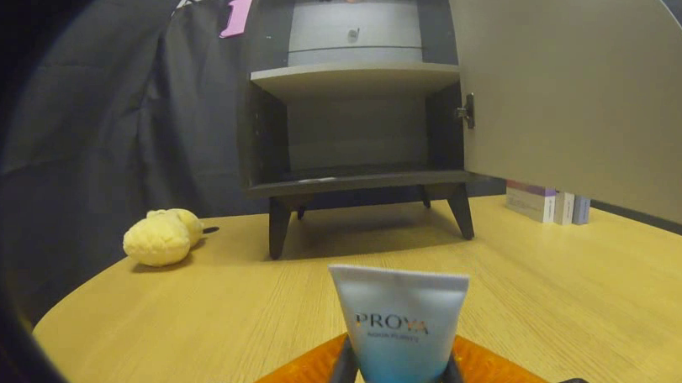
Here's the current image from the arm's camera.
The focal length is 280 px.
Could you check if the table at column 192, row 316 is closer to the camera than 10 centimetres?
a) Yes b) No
b
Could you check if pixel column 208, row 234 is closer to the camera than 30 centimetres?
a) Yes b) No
b
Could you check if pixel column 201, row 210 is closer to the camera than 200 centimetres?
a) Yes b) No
a
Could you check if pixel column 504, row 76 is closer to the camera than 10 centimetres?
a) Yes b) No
b
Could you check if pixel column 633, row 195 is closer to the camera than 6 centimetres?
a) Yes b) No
b
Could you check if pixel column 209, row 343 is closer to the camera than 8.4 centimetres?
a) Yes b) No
b
